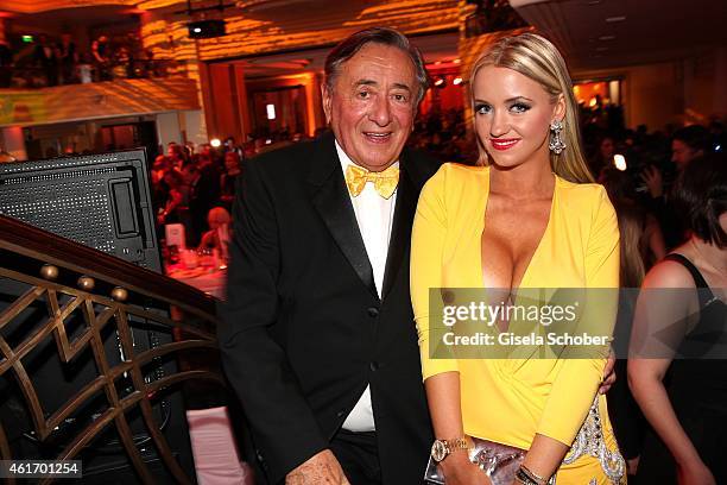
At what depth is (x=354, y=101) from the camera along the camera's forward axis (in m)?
1.86

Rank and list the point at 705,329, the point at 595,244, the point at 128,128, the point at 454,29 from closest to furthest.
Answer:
the point at 595,244
the point at 705,329
the point at 454,29
the point at 128,128

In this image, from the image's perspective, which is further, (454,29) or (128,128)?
(128,128)

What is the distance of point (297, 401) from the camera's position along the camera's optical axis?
66.2 inches

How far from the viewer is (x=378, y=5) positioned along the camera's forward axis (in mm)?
15664

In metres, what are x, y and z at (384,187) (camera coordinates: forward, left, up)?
(1.88, -0.06, 0.16)

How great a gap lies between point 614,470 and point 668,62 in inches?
827

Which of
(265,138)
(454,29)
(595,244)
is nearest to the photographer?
(595,244)

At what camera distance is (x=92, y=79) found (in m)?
16.1

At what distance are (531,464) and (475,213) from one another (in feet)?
2.06

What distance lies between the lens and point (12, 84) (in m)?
14.9

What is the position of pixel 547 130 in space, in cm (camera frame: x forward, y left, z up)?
(163, -47, 29)

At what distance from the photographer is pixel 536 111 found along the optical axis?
5.17 ft

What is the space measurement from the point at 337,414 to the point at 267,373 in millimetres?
262

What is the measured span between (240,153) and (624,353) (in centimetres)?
1225

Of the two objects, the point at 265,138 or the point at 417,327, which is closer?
the point at 417,327

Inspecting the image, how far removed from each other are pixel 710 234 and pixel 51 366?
2.39m

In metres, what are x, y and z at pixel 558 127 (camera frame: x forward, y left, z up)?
(1.67, -0.51, 0.30)

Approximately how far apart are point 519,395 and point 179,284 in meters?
1.02

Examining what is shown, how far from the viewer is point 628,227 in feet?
10.8

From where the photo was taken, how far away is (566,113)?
5.42 ft

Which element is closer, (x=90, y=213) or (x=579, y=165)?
(x=579, y=165)

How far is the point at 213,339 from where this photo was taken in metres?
2.07
